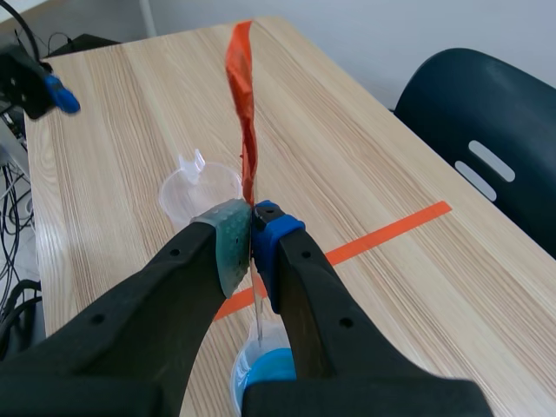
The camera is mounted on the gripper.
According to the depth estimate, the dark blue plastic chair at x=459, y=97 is 64.0 cm from the camera.
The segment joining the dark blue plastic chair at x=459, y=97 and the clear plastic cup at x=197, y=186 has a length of 52.8 cm.
